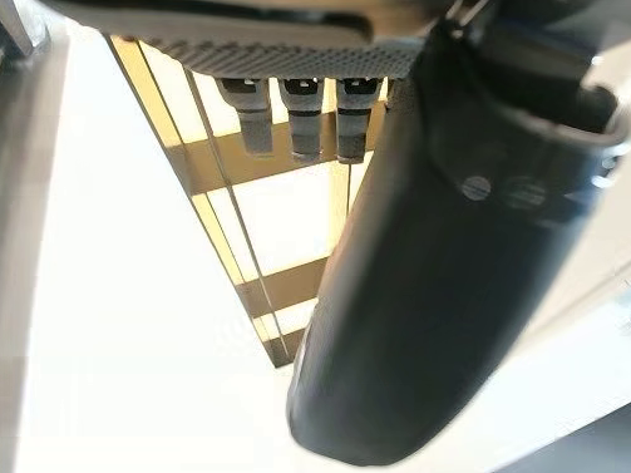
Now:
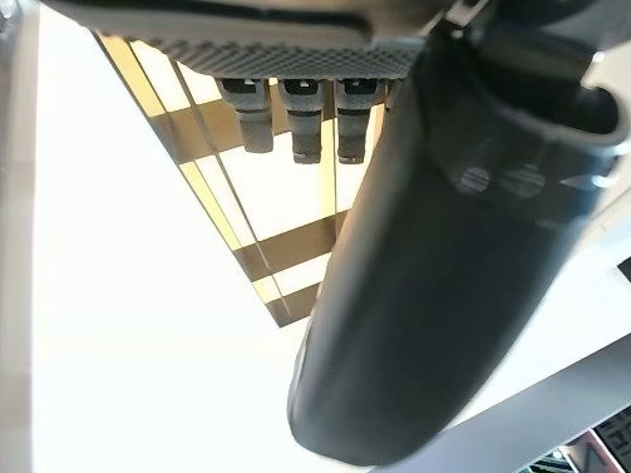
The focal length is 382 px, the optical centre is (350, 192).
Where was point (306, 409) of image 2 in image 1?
on the gripper
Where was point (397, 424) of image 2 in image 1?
on the gripper
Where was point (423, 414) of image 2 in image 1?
on the gripper
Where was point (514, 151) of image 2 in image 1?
on the gripper
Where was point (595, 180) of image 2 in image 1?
on the gripper
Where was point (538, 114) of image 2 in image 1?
on the gripper
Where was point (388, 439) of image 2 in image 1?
on the gripper
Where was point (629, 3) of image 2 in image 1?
on the gripper
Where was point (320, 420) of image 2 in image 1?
on the gripper
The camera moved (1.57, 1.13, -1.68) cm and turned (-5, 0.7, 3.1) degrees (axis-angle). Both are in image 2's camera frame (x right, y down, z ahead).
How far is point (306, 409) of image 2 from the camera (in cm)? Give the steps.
Match in image 1: it moves with the camera, so can't triangulate
Depth by eye ≈ 8.8 cm
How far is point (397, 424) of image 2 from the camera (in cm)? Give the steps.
Match in image 1: it moves with the camera, so can't triangulate
Depth by eye ≈ 8.1 cm
